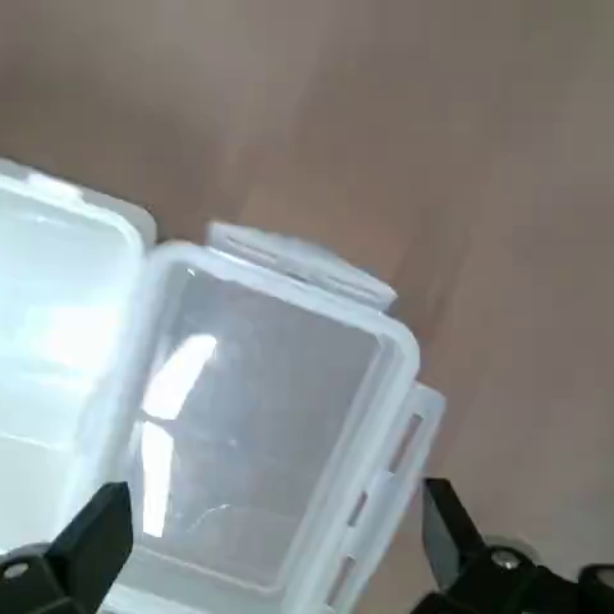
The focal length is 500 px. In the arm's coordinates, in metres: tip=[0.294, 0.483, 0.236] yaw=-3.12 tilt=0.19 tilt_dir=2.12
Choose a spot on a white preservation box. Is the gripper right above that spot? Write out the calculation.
White preservation box: pixel (232, 376)
Spot straight below the gripper: (268, 297)
Offset right in the image ≈ -0.031 m
Offset up in the image ≈ -0.063 m
Image right, in the arm's axes = (cos(yaw), sin(yaw)) = (cos(-3.12), sin(-3.12)) = (-1.000, -0.022)
Image up, in the arm's axes = (-sin(yaw), cos(yaw)) = (0.022, -1.000)
Move = offset right · image right + offset up · image up = -0.031 · (-1.000, -0.022) + (-0.063) · (0.022, -1.000) = (0.030, 0.064) m
Goal = tip + move = (0.294, 0.483) + (0.030, 0.064) = (0.324, 0.547) m
Length of the move = √(0.030² + 0.064²) = 0.071 m
Lined up (within 0.02 m)? 0.071 ≥ 0.02, so no
